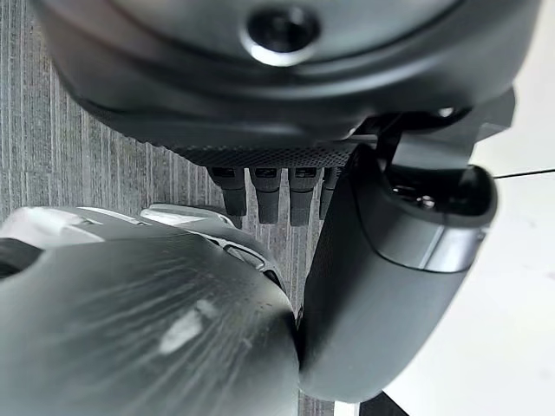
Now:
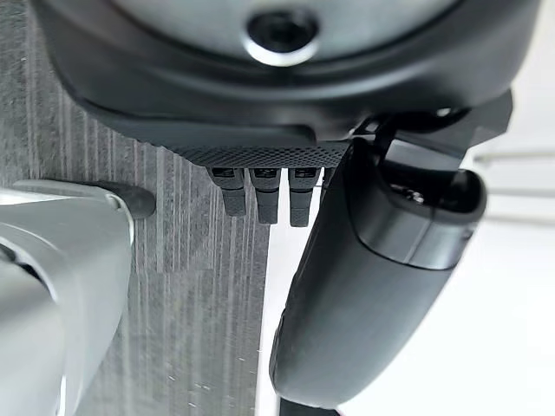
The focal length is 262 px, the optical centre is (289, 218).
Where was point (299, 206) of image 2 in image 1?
on the gripper
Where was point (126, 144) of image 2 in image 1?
hidden
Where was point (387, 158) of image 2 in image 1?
on the gripper
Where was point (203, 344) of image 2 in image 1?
hidden
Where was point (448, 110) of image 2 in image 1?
on the gripper
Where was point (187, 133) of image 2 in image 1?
on the gripper
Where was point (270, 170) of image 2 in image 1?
on the gripper
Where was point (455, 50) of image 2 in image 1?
on the gripper
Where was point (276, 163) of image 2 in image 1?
on the gripper
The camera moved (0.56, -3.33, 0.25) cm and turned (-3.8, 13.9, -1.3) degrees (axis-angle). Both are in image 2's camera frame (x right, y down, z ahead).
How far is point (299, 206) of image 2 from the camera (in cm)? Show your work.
In image 1: it moves with the camera, so can't triangulate
Depth by eye ≈ 18.9 cm
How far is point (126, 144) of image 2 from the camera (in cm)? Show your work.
In image 1: hidden, so can't triangulate
Depth by eye ≈ 50.8 cm
